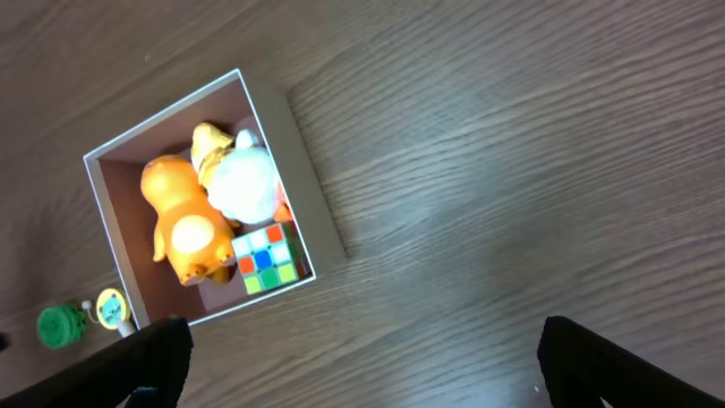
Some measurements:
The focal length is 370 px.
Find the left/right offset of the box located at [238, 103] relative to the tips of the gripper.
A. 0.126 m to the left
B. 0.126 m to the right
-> A
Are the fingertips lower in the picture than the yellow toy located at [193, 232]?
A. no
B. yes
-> B
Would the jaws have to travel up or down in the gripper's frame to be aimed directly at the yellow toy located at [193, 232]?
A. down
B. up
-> A
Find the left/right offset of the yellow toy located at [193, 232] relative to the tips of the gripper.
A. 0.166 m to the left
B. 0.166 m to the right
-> A
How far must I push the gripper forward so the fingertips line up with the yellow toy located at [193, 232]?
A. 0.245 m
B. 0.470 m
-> A
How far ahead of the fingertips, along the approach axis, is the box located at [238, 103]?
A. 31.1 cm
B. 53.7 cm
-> A
